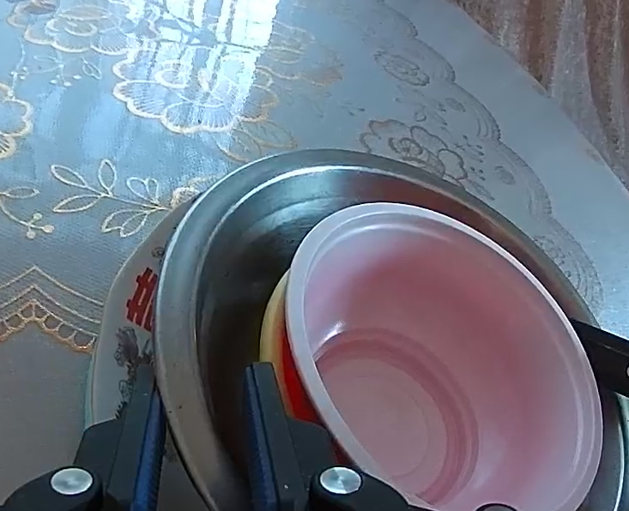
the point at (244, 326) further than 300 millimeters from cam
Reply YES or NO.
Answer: NO
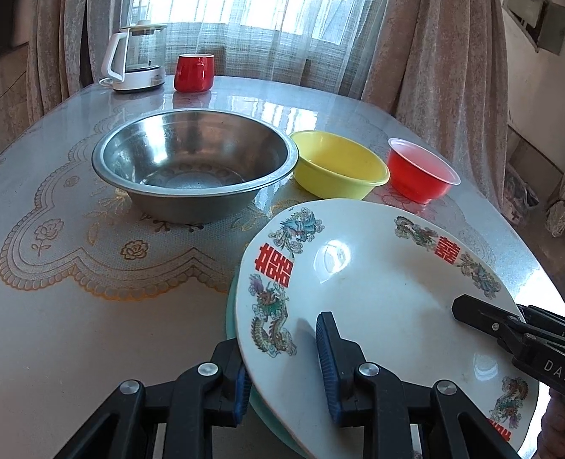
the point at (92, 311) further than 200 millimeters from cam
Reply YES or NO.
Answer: NO
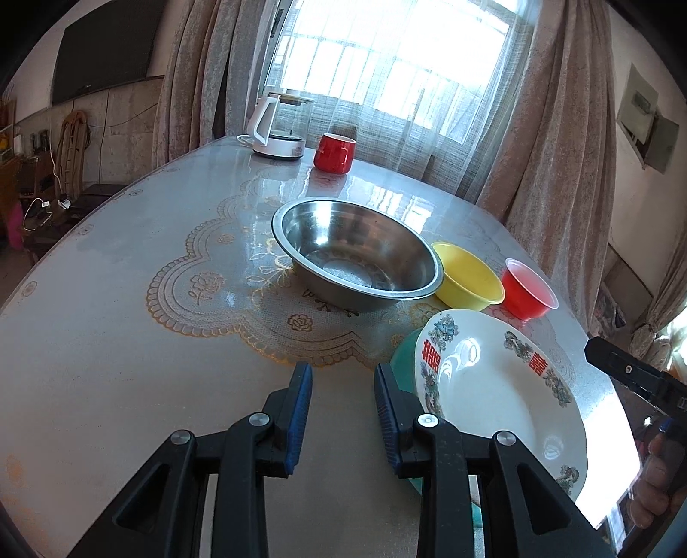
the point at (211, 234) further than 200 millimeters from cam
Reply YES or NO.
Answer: YES
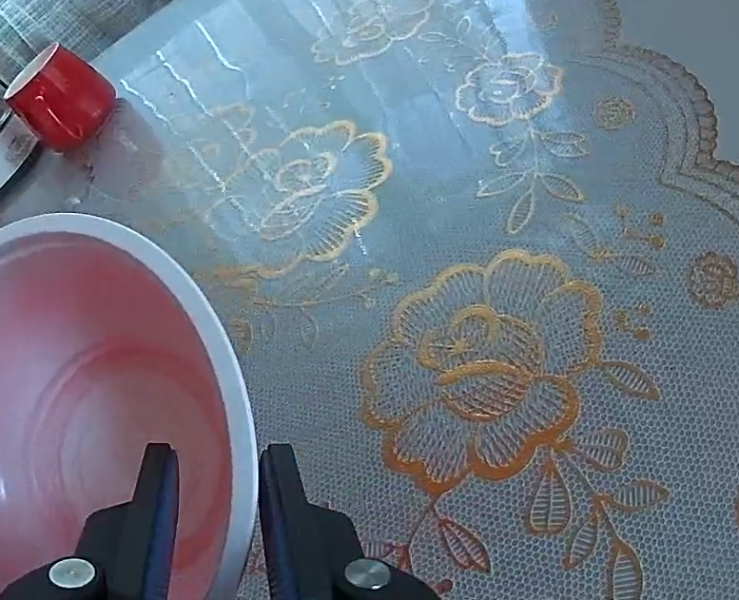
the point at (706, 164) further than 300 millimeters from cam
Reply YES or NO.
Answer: NO
